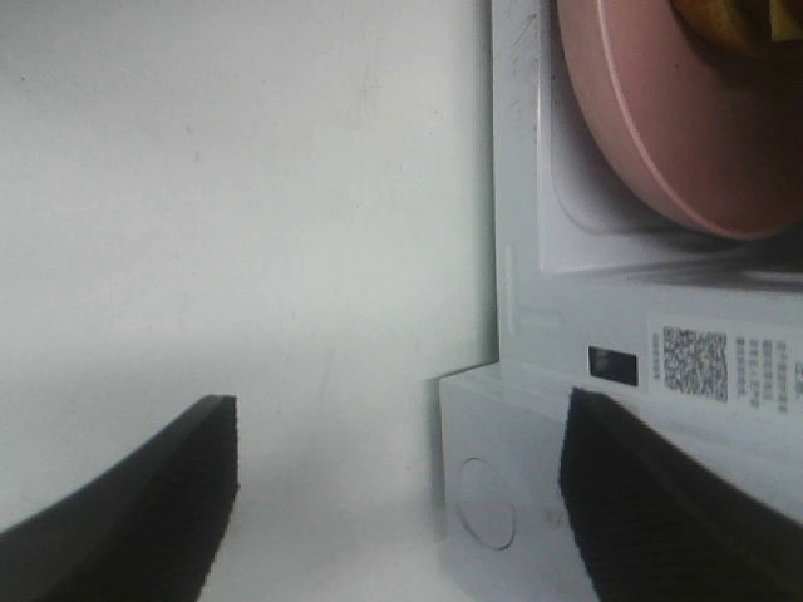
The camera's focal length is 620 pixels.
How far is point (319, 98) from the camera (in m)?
0.258
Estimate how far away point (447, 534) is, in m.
0.280
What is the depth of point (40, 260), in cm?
21.0
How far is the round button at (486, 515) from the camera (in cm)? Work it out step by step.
Physical span ≈ 3.4 cm
Edge pixels: (486, 462), (486, 544)
Span in the image = 544 - 462 = 82 px
Distance from the camera = focal length × physical span / span in the image = 620 × 3.4 / 82 = 25.7 cm
